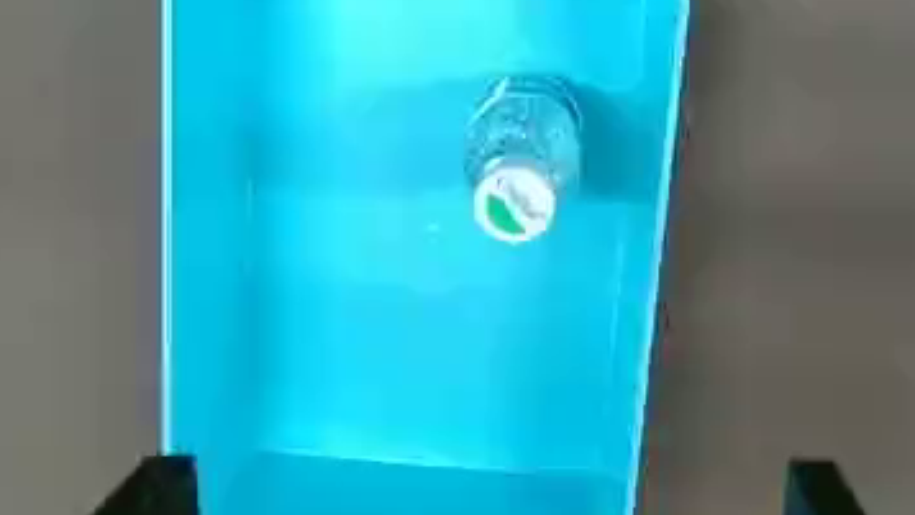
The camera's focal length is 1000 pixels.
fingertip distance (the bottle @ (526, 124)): 0.307 m
